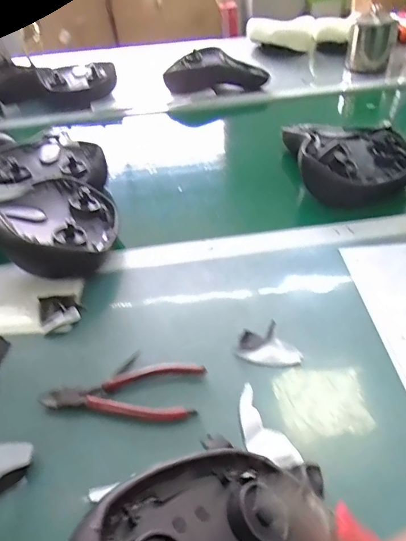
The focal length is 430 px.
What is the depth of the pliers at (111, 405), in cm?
42.0
